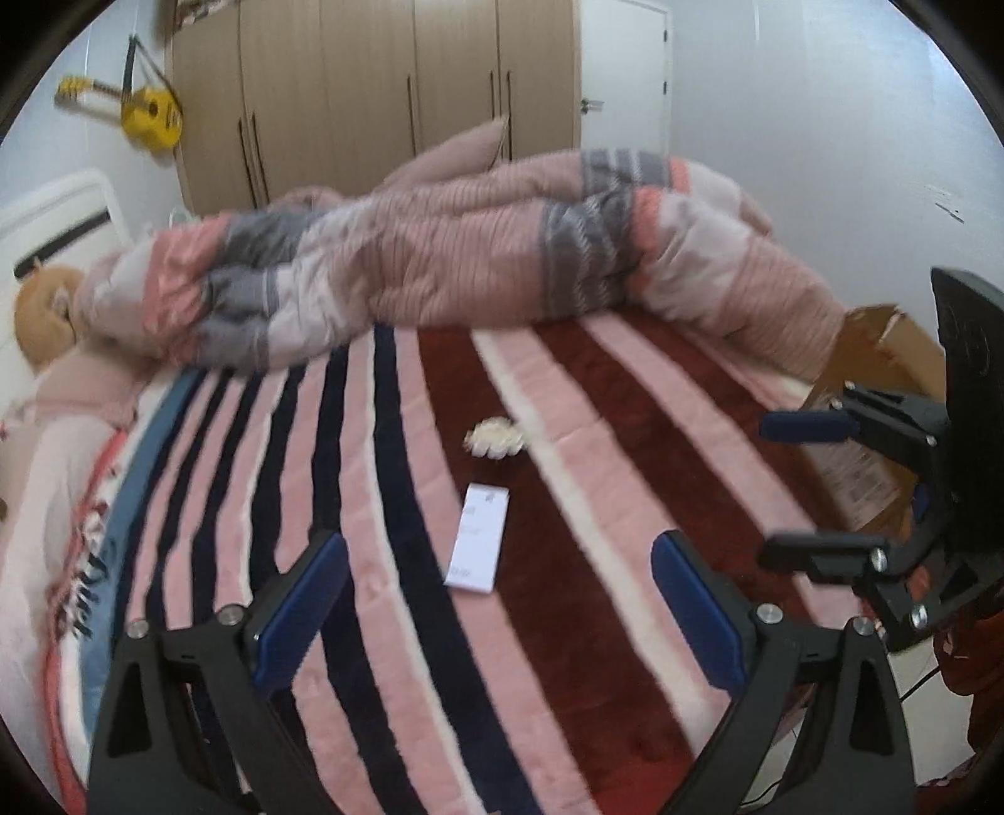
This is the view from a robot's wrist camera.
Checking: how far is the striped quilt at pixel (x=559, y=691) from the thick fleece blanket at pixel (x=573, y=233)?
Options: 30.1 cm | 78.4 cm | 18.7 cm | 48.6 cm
48.6 cm
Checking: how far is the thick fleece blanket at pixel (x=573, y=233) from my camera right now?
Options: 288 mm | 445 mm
445 mm
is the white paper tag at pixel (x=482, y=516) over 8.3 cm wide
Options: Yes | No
No
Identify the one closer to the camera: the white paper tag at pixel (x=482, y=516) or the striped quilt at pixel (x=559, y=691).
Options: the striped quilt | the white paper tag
the striped quilt
